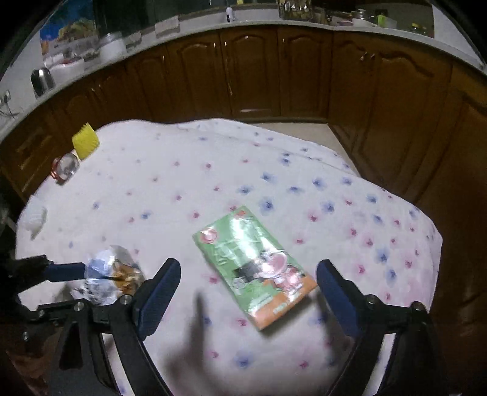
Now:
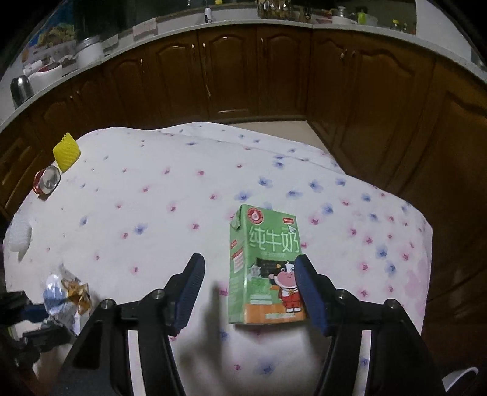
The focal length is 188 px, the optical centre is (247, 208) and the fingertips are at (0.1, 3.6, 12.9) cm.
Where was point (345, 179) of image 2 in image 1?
[353, 179]
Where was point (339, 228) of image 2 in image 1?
[338, 228]
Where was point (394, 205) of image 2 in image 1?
[402, 208]
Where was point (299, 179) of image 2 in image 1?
[303, 176]
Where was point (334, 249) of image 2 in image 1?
[330, 249]
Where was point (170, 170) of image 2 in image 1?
[179, 162]
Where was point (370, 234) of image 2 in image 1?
[371, 236]
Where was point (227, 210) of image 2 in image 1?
[228, 202]
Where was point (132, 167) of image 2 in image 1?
[146, 158]
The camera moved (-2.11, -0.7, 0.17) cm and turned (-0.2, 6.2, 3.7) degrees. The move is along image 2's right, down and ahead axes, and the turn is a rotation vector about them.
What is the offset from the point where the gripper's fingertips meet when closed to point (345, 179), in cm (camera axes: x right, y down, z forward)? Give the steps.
In image 1: (353, 179)
Lens distortion: significant, but it mostly cancels in the depth
With the camera's turn undone = (353, 179) rotated by (0.2, -6.2, -3.7) degrees = (326, 174)
Disparity in x = 326 - 345 = -19 px
Pixels from centre = 326 - 247 = 79 px
Depth = (focal length × move right - pixels from centre × move ahead) / disparity = (188 × (-2.11) - 79 × 0.17) / (-19) = (-396.68 - 13.43) / (-19) = -410.11 / (-19) = 21.6 cm
Right of the camera ≈ 12.7 cm
Down from the camera ≈ -3.8 cm
From the fingertips = (right, down, depth) - fingertips = (12.7, -3.8, 21.6) - (0.1, 3.6, 12.9) = (12.6, -7.4, 8.7) cm
Is that point where the fingertips would close? no
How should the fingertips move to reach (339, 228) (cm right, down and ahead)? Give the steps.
In image 1: (338, 228)
Lens distortion: small
With the camera's turn undone = (338, 228) rotated by (0.2, -6.2, -3.7) degrees = (315, 221)
Disparity in x = 315 - 339 = -24 px
Pixels from centre = 315 - 247 = 68 px
Depth = (focal length × move right - pixels from centre × move ahead) / disparity = (188 × (-2.11) - 68 × 0.17) / (-24) = (-396.68 - 11.56) / (-24) = -408.24 / (-24) = 17.0 cm
Right of the camera ≈ 9.2 cm
Down from the camera ≈ 2.0 cm
From the fingertips = (right, down, depth) - fingertips = (9.2, 2.0, 17.0) - (0.1, 3.6, 12.9) = (9.1, -1.6, 4.1) cm
Is that point where the fingertips would close? no
